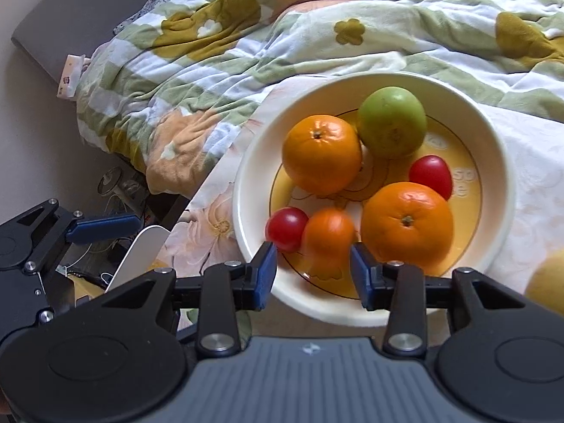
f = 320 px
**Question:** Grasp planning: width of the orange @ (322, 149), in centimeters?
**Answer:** about 5.5 centimeters

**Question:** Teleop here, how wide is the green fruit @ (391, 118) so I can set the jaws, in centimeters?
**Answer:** about 4.9 centimeters

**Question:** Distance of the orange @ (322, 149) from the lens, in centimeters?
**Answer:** about 20.6 centimeters

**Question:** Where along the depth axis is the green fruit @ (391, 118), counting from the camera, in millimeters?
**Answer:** about 206 millimeters

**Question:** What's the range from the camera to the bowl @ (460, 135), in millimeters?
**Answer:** about 223 millimeters

